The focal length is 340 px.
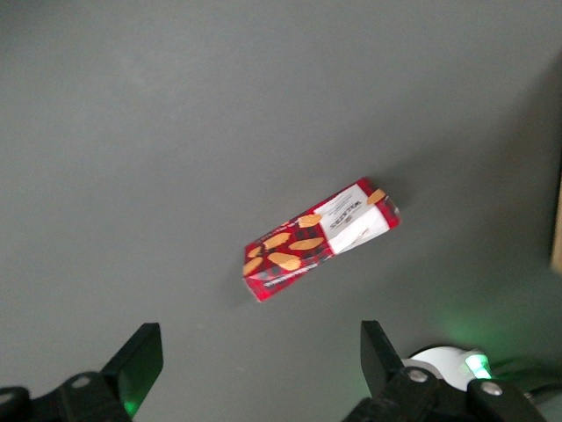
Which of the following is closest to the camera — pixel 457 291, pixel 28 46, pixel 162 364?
pixel 162 364

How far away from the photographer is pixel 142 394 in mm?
127

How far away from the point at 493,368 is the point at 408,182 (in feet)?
1.355

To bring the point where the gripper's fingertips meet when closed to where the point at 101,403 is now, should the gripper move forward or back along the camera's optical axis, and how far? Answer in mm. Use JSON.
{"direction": "back", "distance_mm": 74}

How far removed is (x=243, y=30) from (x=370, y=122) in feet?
0.681

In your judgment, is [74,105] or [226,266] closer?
[74,105]

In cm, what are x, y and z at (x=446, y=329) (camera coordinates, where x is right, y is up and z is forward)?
(28.8, -20.1, 59.8)

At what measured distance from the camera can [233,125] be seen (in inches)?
18.52

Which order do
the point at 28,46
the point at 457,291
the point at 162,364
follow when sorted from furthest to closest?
the point at 457,291, the point at 28,46, the point at 162,364

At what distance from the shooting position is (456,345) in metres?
0.611

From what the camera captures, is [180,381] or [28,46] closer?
[28,46]

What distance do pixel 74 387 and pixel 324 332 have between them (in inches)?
20.76

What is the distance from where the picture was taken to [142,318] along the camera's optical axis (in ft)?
1.843

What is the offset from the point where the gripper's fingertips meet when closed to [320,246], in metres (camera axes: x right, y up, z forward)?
(0.059, 0.014, 0.264)

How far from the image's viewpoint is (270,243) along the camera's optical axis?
0.493m

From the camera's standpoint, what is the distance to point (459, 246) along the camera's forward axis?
0.547 meters

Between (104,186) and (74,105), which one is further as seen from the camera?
(104,186)

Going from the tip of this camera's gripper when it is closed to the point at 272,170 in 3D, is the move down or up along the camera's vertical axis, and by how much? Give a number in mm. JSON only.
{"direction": "up", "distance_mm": 118}

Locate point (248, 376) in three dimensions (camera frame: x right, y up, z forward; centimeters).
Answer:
(-6.2, -29.0, 61.1)

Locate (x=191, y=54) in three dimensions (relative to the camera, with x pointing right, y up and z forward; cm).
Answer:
(-11.9, 20.8, 43.9)

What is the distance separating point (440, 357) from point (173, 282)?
1.540ft

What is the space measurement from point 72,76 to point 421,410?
0.523m

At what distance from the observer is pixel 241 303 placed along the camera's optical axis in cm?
56.2

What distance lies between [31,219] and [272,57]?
419 millimetres

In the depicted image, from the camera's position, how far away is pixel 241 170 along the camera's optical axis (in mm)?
491

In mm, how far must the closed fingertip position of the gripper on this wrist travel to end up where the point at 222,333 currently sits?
450

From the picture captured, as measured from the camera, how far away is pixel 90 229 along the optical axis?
508 millimetres
